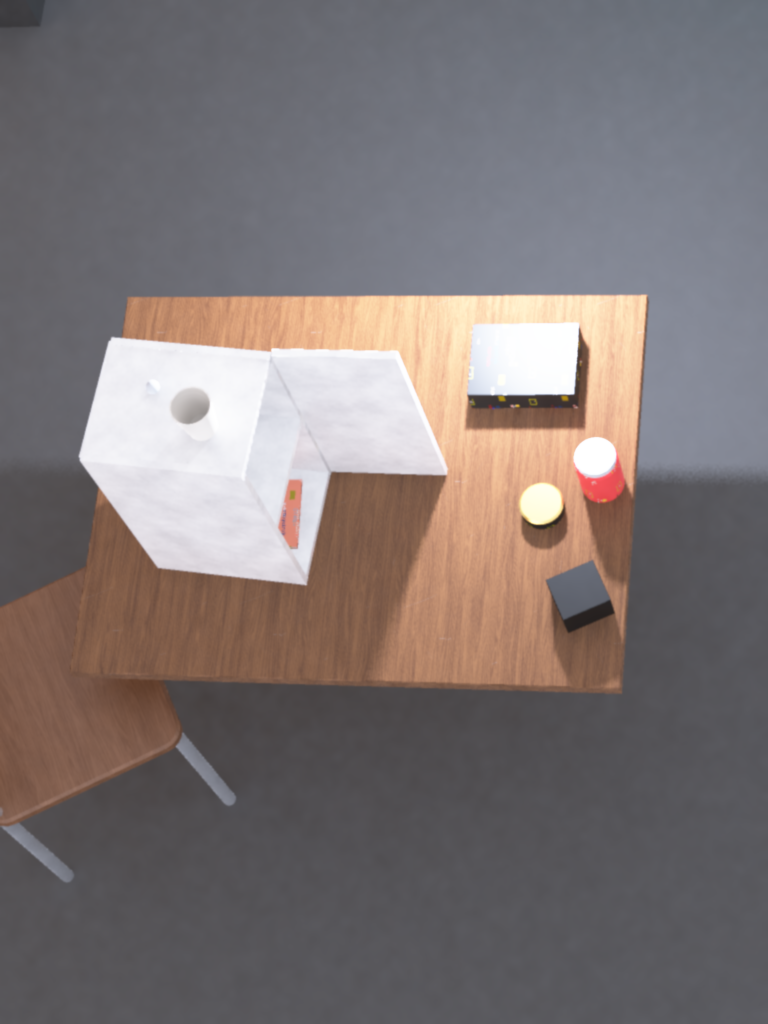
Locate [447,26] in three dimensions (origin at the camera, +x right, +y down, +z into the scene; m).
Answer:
(0.151, -1.152, 6.211)

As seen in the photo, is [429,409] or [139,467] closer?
[139,467]

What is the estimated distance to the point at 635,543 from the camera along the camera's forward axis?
558.9 centimetres

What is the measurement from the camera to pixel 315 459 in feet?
16.576

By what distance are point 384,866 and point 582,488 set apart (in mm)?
974

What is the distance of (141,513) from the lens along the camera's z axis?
190.67 inches

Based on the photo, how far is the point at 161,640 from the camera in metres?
5.044

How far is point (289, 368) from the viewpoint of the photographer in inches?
185.07

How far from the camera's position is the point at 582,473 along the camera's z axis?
488.0cm

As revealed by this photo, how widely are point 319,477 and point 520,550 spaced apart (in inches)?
16.92

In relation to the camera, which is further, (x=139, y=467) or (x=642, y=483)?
(x=642, y=483)

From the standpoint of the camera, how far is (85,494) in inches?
232.32

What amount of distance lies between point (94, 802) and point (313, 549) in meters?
0.911

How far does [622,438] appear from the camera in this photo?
502.2 cm

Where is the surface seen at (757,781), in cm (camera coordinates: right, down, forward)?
(76.0, 54.9, 532.8)

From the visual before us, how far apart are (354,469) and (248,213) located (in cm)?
122.1

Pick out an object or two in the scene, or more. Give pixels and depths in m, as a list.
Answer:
- can [542,506]: 4.959 m
- jar [599,470]: 4.865 m

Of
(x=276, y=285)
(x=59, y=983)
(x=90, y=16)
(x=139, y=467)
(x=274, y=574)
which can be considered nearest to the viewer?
(x=139, y=467)
